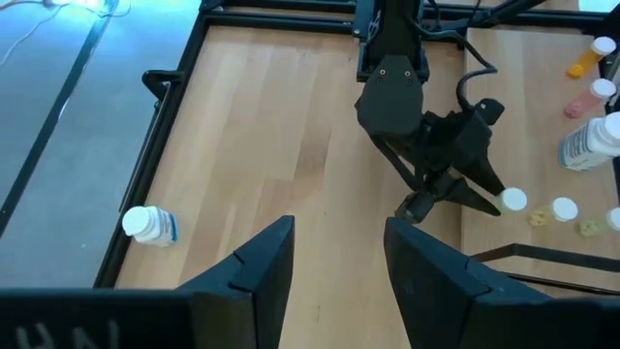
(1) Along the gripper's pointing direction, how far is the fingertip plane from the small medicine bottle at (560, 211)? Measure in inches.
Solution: approximately 9.0 inches
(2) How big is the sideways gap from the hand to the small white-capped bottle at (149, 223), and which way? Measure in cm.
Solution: left 23.3 centimeters
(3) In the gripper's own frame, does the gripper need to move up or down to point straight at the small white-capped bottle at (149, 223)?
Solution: down
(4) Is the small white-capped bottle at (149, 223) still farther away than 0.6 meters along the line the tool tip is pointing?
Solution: no
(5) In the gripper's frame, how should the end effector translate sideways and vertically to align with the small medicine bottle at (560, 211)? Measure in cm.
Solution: right 27.7 centimeters, then down 10.5 centimeters
